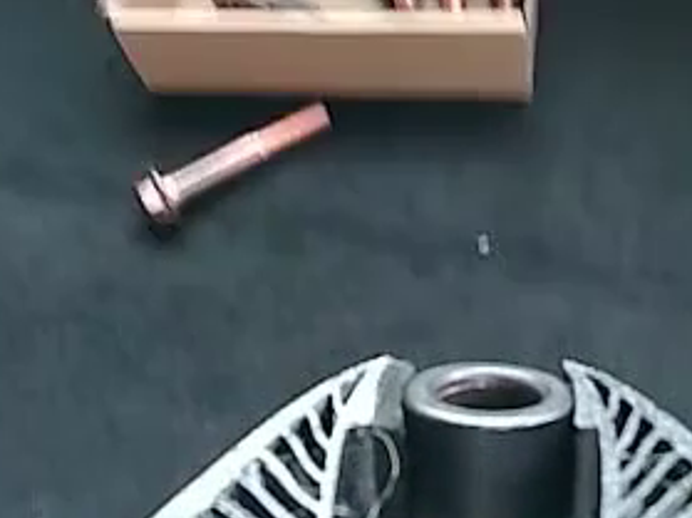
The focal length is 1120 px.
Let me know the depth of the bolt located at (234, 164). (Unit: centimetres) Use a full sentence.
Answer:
Relative to the camera, the bolt located at (234, 164) sits at a depth of 43.1cm.
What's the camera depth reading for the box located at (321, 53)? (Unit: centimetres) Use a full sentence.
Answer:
Along the camera's viewing axis, the box located at (321, 53) is 42.7cm out.
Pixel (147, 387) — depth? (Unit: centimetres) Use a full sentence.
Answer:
In this image, the depth of pixel (147, 387) is roughly 39.7cm.
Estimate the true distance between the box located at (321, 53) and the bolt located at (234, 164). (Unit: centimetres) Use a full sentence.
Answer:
The distance separating the box located at (321, 53) and the bolt located at (234, 164) is roughly 5.3cm.
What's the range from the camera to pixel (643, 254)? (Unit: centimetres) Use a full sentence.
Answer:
The camera sees pixel (643, 254) at a depth of 39.0cm.
